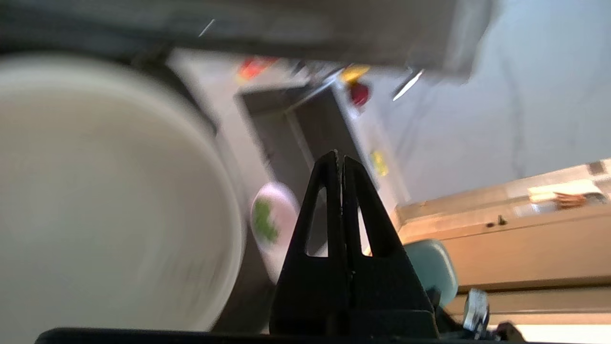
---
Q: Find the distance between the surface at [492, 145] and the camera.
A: approximately 102.1 cm
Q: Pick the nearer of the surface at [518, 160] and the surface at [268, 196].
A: the surface at [268, 196]
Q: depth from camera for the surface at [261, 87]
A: approximately 83.0 cm
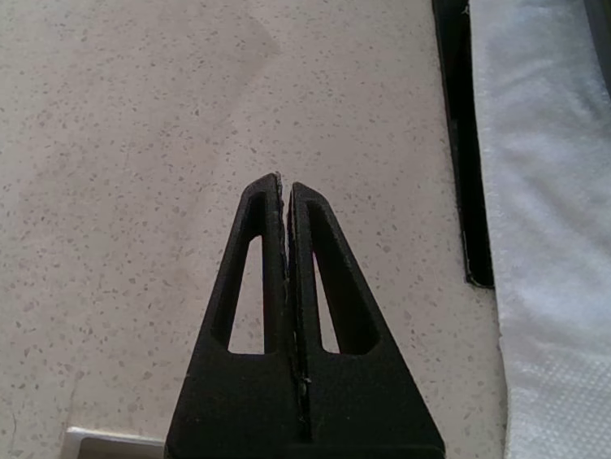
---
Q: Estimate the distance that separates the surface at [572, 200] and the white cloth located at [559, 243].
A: approximately 3.6 cm
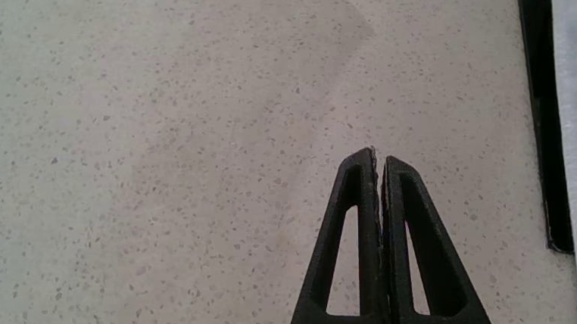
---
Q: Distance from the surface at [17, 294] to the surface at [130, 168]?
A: approximately 10.3 cm
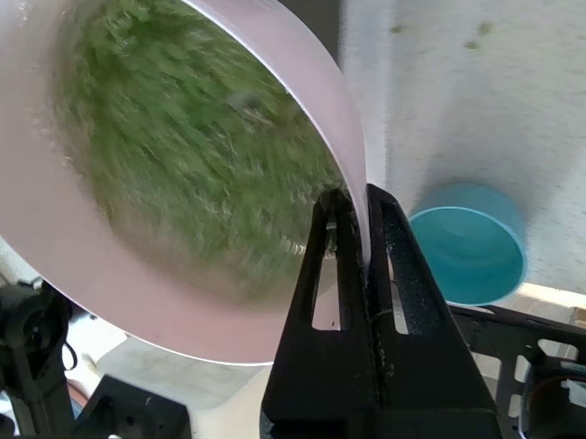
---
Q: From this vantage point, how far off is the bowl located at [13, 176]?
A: approximately 17.2 cm
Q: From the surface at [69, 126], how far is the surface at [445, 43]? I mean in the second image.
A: approximately 29.6 cm
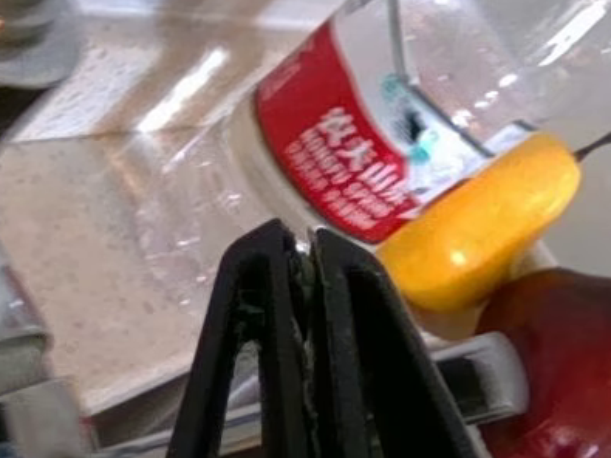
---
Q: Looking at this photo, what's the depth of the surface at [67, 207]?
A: approximately 32.0 cm
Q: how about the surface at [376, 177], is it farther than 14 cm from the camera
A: yep
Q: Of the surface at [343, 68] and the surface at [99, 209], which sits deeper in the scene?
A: the surface at [99, 209]
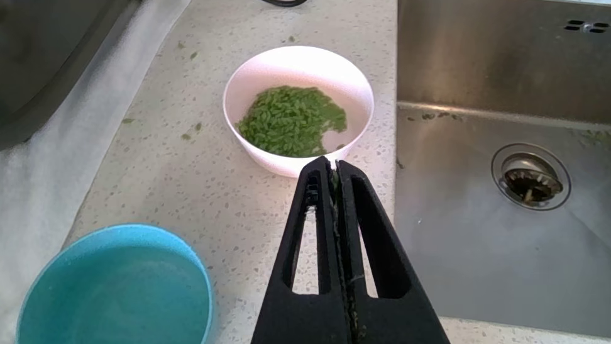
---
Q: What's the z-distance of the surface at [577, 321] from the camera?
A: approximately 39.9 cm
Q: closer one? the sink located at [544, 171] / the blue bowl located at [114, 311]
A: the blue bowl
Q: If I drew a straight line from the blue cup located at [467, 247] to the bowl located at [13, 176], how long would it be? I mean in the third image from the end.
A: approximately 36.3 cm
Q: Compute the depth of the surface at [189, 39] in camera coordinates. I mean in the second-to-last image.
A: approximately 35.5 cm
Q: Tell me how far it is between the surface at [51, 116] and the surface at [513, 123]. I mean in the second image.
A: approximately 32.3 cm
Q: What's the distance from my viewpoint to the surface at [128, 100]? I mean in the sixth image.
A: approximately 35.7 cm
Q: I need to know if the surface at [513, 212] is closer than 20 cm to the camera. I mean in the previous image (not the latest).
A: nope
